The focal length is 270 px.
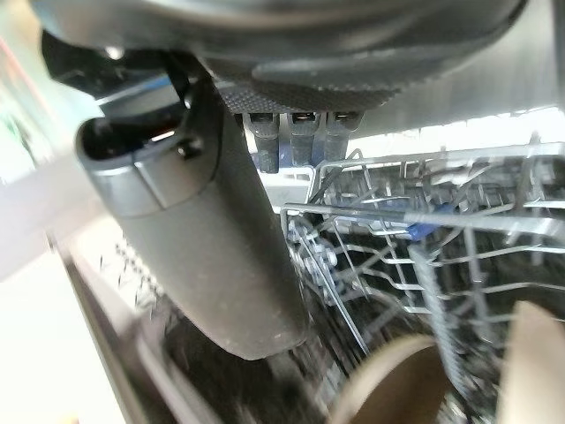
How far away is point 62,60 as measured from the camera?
0.05m

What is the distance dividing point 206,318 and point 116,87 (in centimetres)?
5.8

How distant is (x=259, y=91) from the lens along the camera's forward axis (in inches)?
2.39

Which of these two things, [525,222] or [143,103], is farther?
[525,222]

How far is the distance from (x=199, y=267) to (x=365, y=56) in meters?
0.06

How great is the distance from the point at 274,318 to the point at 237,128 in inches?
2.22

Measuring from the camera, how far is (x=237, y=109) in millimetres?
72

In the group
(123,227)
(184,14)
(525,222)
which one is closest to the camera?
(184,14)

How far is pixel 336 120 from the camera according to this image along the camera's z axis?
0.12m

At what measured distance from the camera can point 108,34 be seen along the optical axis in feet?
0.14

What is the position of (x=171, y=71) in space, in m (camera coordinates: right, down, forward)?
(-0.019, -0.026, 0.047)

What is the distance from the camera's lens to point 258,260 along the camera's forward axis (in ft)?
0.23

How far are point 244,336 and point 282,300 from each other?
0.64 inches

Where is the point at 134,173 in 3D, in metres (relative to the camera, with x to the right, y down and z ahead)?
(-0.027, -0.008, 0.048)

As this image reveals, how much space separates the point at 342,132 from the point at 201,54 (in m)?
0.10

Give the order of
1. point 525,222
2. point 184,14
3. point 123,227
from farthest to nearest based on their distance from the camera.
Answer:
1. point 525,222
2. point 123,227
3. point 184,14

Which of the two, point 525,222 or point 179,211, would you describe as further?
point 525,222

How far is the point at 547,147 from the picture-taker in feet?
0.47

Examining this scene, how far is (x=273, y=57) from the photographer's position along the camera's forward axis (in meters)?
0.05

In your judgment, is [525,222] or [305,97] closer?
[305,97]

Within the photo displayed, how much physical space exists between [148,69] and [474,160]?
181 millimetres

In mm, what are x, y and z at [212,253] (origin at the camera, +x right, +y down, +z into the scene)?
(-16, 8, 61)

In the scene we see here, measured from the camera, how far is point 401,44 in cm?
4.6
